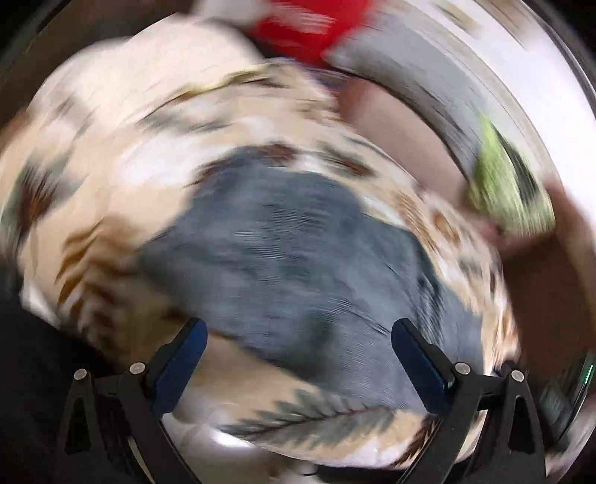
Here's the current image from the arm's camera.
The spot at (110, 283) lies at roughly twelve centimetres from the camera.
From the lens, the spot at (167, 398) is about six centimetres away.
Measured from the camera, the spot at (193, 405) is twelve centimetres away.
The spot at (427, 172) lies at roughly sixty-two centimetres from the camera.
